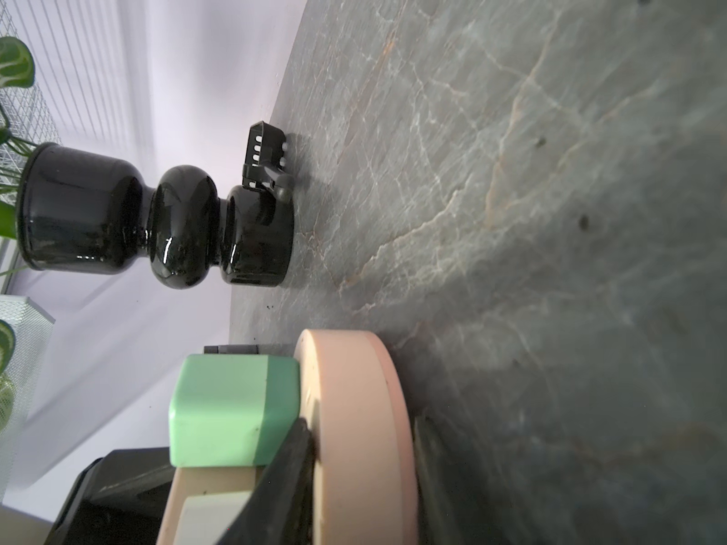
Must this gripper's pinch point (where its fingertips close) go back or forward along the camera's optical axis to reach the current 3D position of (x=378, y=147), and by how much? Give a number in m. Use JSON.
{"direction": "forward", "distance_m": 0.060}

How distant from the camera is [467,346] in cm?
9.8

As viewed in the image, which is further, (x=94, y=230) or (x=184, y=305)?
(x=184, y=305)

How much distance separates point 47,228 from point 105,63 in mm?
330

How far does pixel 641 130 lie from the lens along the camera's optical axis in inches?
2.49

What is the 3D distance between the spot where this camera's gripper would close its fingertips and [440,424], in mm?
28

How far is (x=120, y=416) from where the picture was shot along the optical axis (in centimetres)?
56.2

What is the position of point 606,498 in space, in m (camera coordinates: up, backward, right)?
(-0.043, -0.065, 0.050)

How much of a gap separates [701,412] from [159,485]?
19.3cm

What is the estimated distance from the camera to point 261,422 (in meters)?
0.101

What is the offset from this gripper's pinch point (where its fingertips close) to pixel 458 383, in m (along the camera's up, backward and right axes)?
(0.015, -0.004, 0.031)

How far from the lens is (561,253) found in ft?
0.248

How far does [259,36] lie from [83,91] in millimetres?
290

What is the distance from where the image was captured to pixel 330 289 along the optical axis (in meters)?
0.195

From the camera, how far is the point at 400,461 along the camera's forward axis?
0.251 ft

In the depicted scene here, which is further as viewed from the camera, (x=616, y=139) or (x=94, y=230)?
(x=94, y=230)

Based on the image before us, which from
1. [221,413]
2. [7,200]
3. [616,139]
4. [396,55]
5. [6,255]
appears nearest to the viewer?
[616,139]

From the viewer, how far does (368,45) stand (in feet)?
0.577

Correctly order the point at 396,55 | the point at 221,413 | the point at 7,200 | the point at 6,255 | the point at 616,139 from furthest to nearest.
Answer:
1. the point at 6,255
2. the point at 7,200
3. the point at 396,55
4. the point at 221,413
5. the point at 616,139

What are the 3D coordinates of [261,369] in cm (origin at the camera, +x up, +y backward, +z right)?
(-3.3, -11.2, -3.8)

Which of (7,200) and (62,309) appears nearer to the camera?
(7,200)

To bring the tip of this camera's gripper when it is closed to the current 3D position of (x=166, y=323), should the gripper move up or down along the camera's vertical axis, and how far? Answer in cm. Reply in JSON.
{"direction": "down", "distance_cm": 5.0}

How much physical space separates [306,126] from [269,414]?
0.789 feet

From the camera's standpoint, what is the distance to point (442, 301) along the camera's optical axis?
0.109m

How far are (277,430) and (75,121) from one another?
2.075ft

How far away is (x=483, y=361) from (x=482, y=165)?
5.7cm

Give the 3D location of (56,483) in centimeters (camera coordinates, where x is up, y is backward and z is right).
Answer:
(-32.5, -50.6, -50.9)
